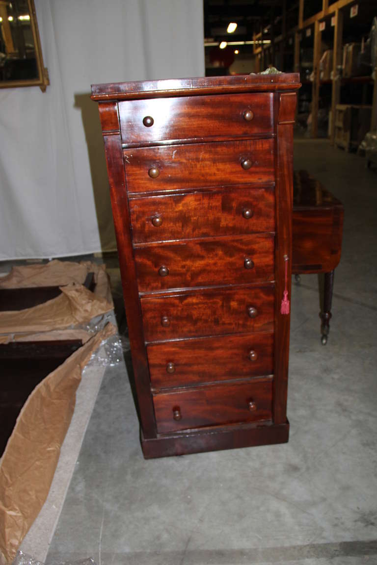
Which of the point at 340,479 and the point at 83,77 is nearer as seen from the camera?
the point at 340,479

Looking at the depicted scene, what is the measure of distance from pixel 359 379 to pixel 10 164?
2841 mm

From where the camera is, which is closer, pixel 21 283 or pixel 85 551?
pixel 85 551

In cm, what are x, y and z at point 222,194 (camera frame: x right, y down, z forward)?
(10, -26, 129)

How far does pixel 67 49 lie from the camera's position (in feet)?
9.95

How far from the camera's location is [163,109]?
1188 mm

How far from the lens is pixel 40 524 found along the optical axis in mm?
1349

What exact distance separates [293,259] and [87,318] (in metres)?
1.14

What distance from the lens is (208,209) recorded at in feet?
4.26

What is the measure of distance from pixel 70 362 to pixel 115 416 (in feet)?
1.17

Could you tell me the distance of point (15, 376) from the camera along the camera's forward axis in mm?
2004

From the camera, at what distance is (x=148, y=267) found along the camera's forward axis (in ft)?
4.44

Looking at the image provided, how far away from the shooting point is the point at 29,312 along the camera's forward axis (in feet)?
7.89

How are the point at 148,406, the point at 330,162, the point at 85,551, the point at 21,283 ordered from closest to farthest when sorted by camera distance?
the point at 85,551, the point at 148,406, the point at 21,283, the point at 330,162

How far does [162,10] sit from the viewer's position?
292cm

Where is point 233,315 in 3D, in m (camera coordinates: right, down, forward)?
(0.15, 0.11, 1.44)

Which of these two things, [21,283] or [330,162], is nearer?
[21,283]

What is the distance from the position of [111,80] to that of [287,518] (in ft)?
9.76

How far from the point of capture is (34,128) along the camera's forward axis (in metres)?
3.23

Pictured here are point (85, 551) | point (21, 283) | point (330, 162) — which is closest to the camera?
point (85, 551)

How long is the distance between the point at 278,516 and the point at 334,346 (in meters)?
1.07

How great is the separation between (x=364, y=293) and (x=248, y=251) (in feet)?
5.41

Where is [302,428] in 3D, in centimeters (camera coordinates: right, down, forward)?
(45, 57, 169)
